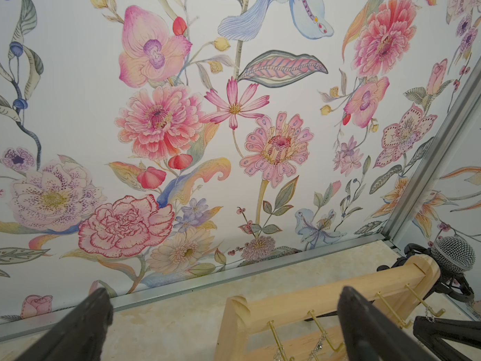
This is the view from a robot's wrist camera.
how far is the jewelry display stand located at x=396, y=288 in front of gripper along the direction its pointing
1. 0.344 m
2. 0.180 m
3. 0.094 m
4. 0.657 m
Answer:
3
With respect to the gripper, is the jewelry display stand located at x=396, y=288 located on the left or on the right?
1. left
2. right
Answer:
2
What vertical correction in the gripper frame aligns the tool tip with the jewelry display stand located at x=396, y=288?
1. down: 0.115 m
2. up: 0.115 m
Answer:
1
